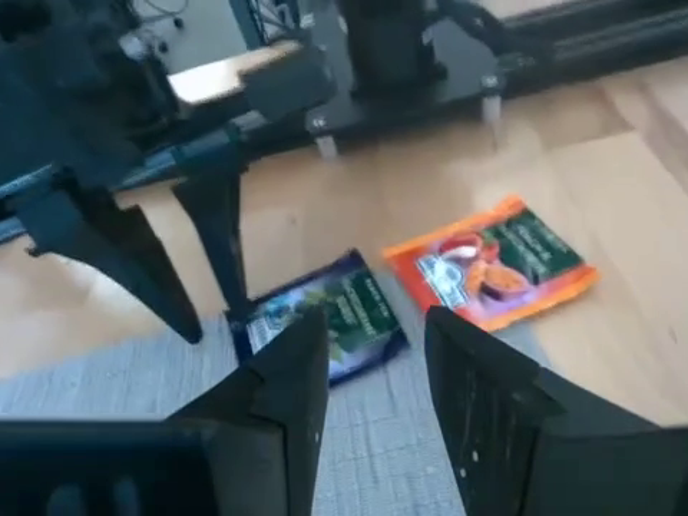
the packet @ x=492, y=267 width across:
7 centimeters
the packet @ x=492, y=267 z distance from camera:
22 centimeters
